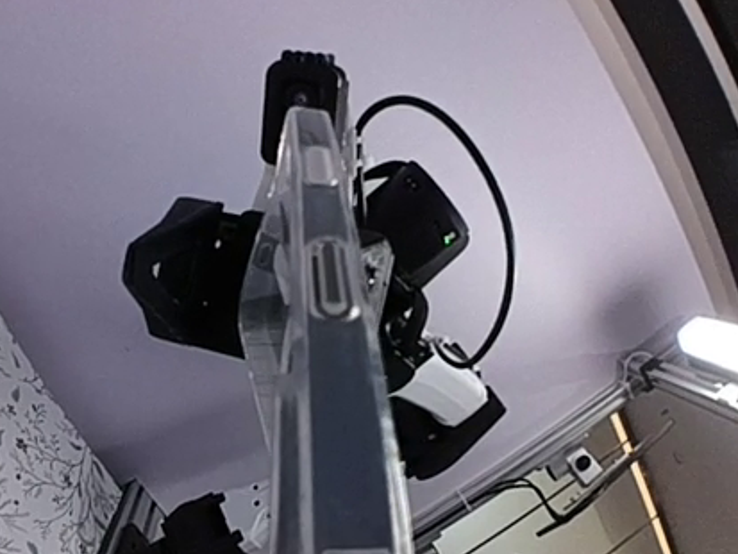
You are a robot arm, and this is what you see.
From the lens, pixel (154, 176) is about 74.7 cm away.
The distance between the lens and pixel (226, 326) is 27.4 cm.
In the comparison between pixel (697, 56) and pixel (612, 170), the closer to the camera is pixel (612, 170).
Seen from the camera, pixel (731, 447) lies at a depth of 313.6 cm.
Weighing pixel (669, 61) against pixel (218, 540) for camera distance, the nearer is pixel (218, 540).
